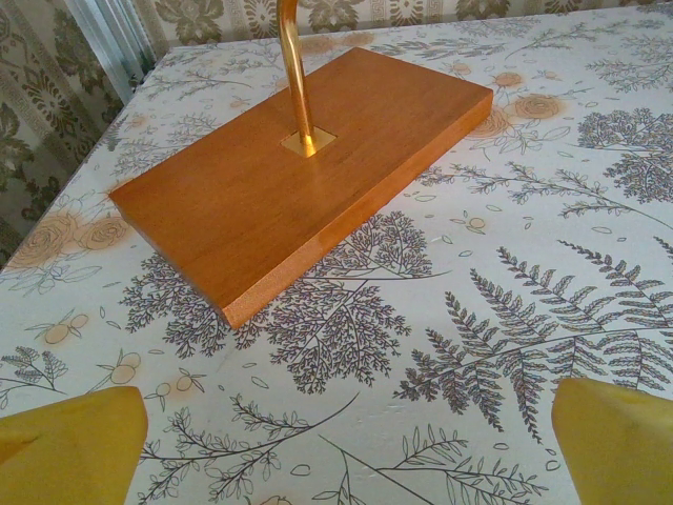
Check whether the surface at [398, 68] lies at a greater depth than the surface at [383, 385]. Answer yes or no. -> yes
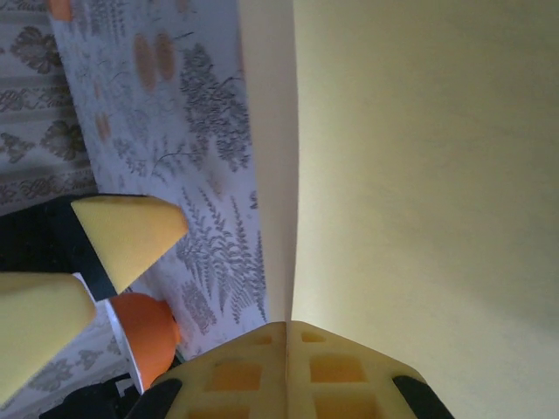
Check whether the surface at [214, 162] lies at a greater depth than the surface at [471, 51]. Answer yes or no. -> yes
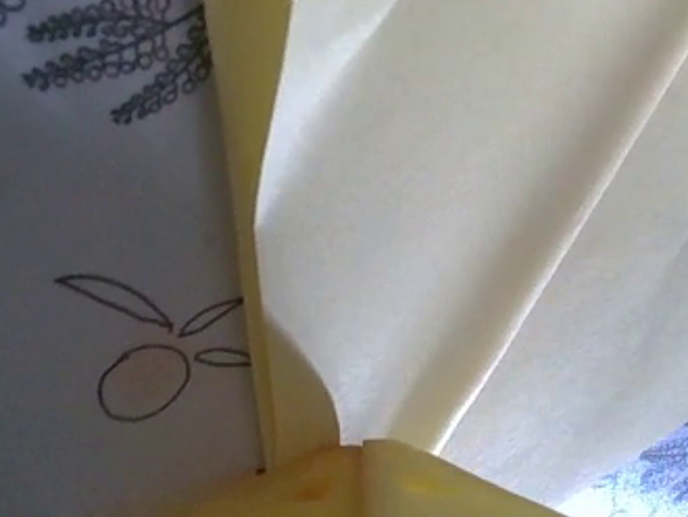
Check whether the surface at [555, 495] lies at a greater depth than the surface at [105, 186]. Answer yes or no. -> yes
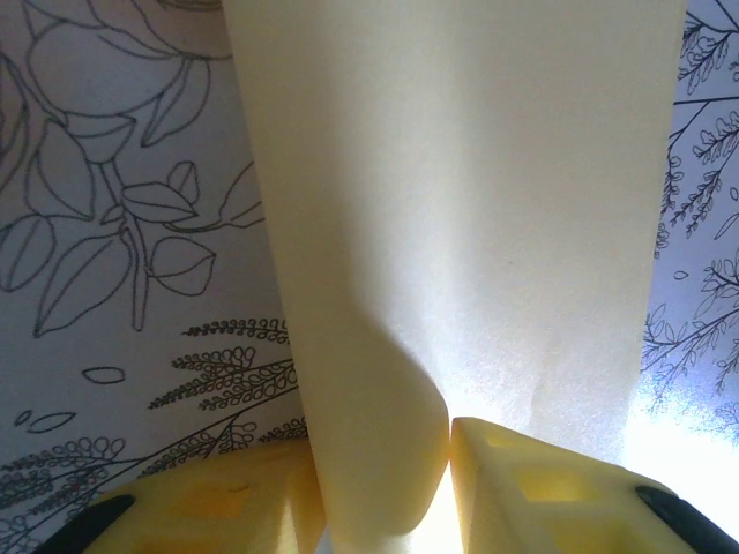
Check whether the surface at [237, 390] lies at a greater depth than the surface at [681, 529]. Answer yes or no. -> yes
